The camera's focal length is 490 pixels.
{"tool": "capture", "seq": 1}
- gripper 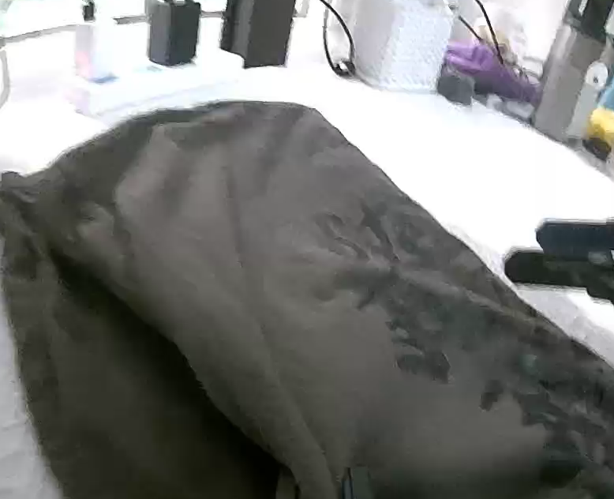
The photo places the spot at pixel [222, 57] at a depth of 50.0 centimeters.
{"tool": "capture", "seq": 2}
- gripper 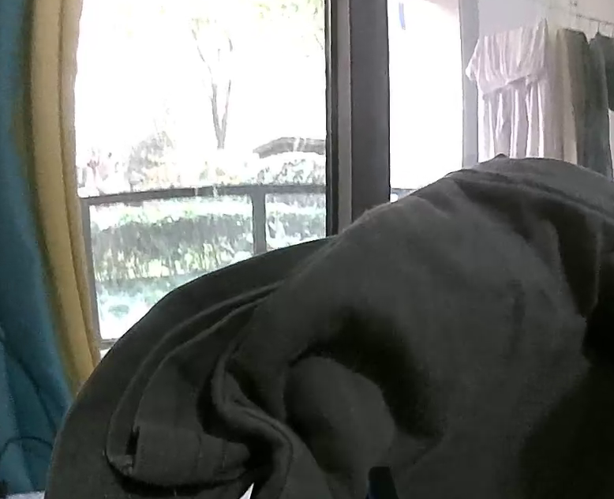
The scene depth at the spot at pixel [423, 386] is 12.0 centimeters.
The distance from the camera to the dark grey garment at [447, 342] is 12.4 centimeters.
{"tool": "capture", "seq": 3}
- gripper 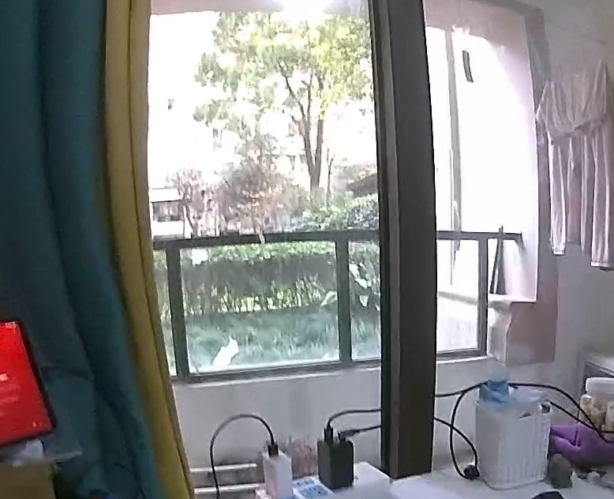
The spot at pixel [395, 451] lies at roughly 71.6 centimeters from the camera.
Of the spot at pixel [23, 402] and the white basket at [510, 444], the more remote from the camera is the white basket at [510, 444].
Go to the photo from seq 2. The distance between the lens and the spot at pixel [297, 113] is 73.4 centimeters.
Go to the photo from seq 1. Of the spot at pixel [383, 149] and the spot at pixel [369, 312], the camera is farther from the spot at pixel [383, 149].
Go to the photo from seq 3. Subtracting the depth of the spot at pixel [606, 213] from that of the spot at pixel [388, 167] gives -71.2 centimeters.
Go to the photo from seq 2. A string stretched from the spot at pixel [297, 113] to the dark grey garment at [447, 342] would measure 65.7 centimeters.
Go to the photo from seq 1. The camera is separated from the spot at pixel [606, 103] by 115.4 centimeters.
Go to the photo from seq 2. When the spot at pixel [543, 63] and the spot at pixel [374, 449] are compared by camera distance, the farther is the spot at pixel [543, 63].
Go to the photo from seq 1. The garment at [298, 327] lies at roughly 19.9 centimeters from the camera.
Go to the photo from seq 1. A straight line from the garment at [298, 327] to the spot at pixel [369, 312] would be 3.7 centimeters long.
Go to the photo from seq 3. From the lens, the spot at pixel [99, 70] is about 47.7 centimeters away.
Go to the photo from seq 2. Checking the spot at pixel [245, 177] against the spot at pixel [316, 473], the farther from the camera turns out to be the spot at pixel [245, 177].
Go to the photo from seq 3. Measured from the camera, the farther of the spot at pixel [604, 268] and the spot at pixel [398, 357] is the spot at pixel [604, 268].
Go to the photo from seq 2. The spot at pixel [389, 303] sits 12.0 centimeters from the camera.
